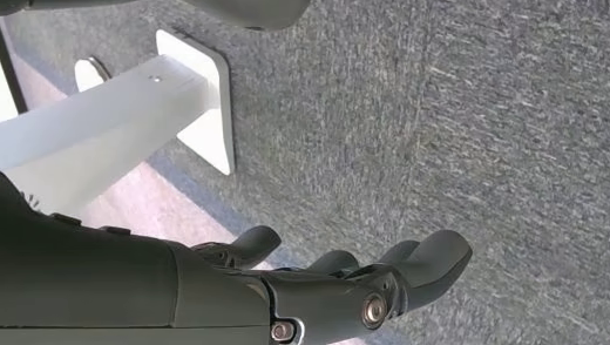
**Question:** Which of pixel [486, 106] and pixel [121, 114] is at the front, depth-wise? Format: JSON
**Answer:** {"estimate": "pixel [486, 106]"}

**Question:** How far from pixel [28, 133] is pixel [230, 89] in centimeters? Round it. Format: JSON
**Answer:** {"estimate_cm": 43}

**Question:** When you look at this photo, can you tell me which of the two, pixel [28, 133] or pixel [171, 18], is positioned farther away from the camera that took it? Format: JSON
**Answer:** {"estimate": "pixel [171, 18]"}

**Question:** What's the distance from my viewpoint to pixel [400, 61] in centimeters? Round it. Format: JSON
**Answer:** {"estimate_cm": 77}

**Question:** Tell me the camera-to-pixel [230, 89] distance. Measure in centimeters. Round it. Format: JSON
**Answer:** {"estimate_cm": 119}

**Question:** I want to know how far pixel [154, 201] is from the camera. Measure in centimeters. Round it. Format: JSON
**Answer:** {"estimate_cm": 194}

